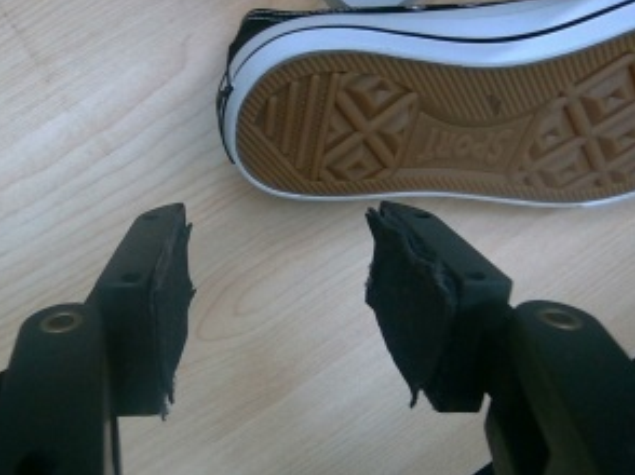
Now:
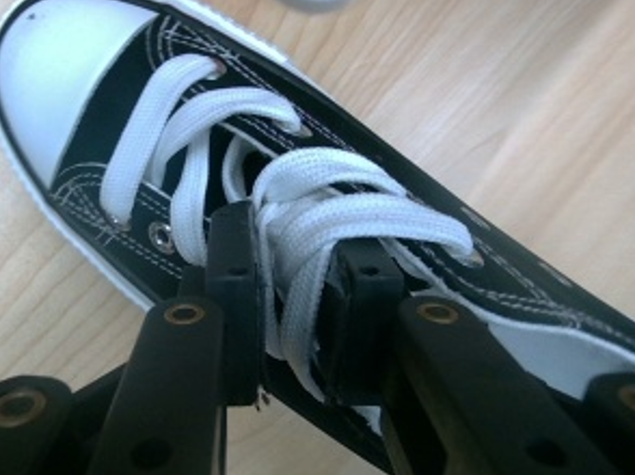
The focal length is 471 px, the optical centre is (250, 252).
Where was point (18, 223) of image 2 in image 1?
[93, 122]
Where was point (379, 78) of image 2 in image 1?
hidden
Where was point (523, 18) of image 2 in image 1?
hidden
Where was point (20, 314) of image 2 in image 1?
[73, 189]
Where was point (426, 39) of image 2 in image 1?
hidden
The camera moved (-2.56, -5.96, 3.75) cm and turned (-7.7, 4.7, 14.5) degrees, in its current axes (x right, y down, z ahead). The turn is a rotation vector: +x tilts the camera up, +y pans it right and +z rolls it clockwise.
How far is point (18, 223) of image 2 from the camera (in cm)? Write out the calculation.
Same point in image 1: (93, 122)
Lens distortion: small
Corrected for the turn = (93, 122) rotated by (7.7, -4.7, -14.5) degrees = (3, 99)
Shift in y = 99 − 223 = -124 px
Pixels from centre = 99 − 252 = -153 px
Depth = (focal length × move down − pixels from centre × move ahead) / shift = (471 × (-5.96) − (-153) × 3.75) / (-124) = (-2807.16 − (-573.75)) / (-124) = -2233.41 / (-124) = 18.0 cm
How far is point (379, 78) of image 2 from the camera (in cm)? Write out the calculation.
Same point in image 1: hidden, so can't triangulate
Estimated depth ≈ 19.2 cm
